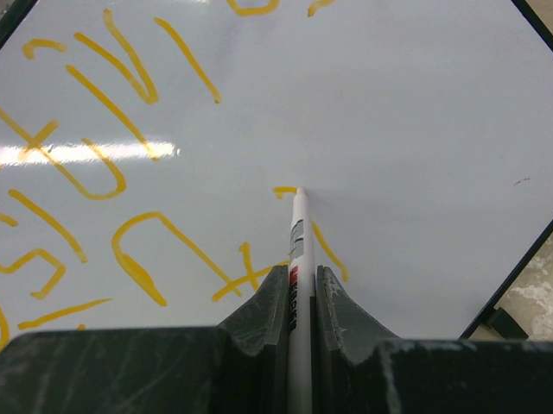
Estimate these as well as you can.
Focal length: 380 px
How far is the point at x=123, y=111 from the point at x=511, y=254 (mm)? Roughly is fine. Tell me briefly.
Best guess: 231 mm.
The point at x=123, y=111 is how far from the camera (mm)? Roughly is fine. Answer in a sentence.
I'd estimate 182 mm.
Say which is nearer to the lens: the point at x=104, y=68 or the point at x=545, y=156. Answer in a sentence.
That would be the point at x=104, y=68.
does the point at x=85, y=276 exceed 360 mm in distance from the camera
Reply YES or NO.
NO
Along the viewing direction, how far away is the point at x=377, y=145 (mm)? Roughly is fine. Tell me briefly.
Around 196 mm.
Depth to the point at x=511, y=254, please. (Unit: mm) Roughly is fine. Tell me briefly.
Depth: 218 mm.
